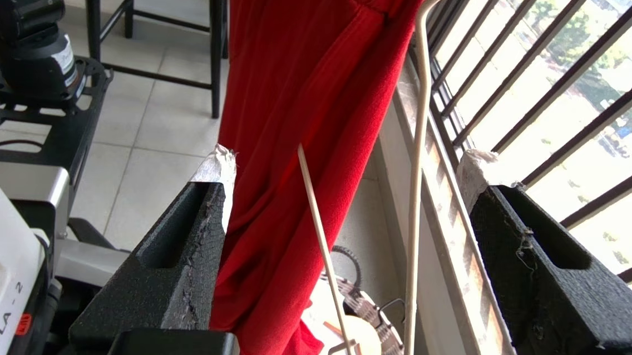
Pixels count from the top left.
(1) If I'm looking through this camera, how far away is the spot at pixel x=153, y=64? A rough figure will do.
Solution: It's roughly 147 centimeters from the lens.
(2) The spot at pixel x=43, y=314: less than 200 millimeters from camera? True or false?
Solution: false
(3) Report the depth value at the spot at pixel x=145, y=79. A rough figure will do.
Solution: Approximately 140 centimeters.
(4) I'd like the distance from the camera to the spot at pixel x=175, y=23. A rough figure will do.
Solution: About 149 centimeters from the camera.
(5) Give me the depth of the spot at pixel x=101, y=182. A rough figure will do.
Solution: Roughly 108 centimeters from the viewpoint.
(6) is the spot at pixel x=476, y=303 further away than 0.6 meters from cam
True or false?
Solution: true
